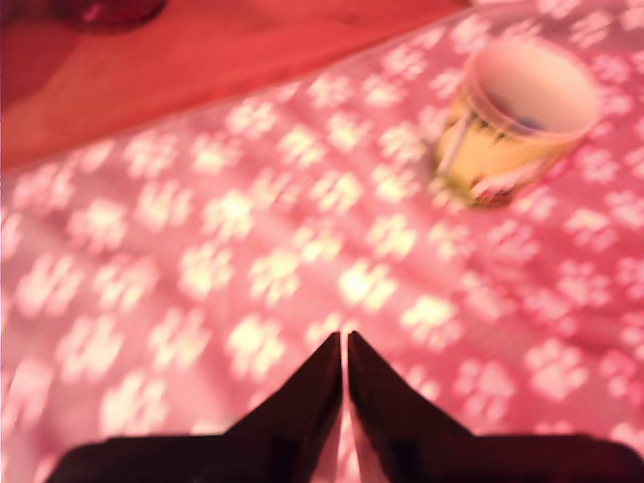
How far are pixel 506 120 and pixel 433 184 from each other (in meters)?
0.08

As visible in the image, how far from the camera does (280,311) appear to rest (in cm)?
26.7

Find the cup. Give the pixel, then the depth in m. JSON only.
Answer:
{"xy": [493, 162], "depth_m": 0.278}

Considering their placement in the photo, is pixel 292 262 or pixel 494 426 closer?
pixel 494 426

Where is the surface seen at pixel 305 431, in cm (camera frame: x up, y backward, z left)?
(-3.2, -7.7, 0.3)

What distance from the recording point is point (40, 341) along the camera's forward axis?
0.806 ft

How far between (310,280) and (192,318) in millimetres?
72

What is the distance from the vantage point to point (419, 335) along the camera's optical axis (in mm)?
268

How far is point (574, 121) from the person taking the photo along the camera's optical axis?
0.920ft

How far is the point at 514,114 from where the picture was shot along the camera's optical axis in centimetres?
32.3

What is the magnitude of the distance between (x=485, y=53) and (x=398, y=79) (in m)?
0.10

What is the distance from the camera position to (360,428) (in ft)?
0.32

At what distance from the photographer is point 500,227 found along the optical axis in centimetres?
31.3

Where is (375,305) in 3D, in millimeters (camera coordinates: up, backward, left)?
(-36, -275, -31)

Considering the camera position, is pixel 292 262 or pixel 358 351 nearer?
pixel 358 351

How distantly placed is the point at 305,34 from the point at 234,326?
0.26m

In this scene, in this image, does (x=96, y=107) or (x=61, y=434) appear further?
(x=96, y=107)

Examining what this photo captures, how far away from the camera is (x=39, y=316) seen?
0.827 ft
